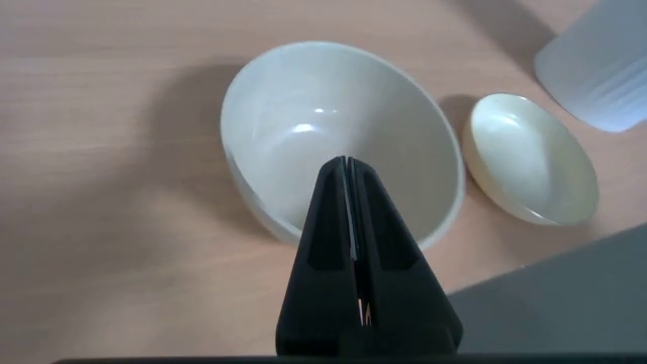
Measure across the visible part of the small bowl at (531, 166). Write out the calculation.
Physical span ~ 13.7 cm
Opposite edges: (474, 108), (585, 220)
Span in the image = sqrt((585 - 474)**2 + (220 - 108)**2) = 158 px
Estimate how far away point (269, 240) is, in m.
0.22
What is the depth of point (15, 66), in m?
0.21
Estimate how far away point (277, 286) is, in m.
0.21
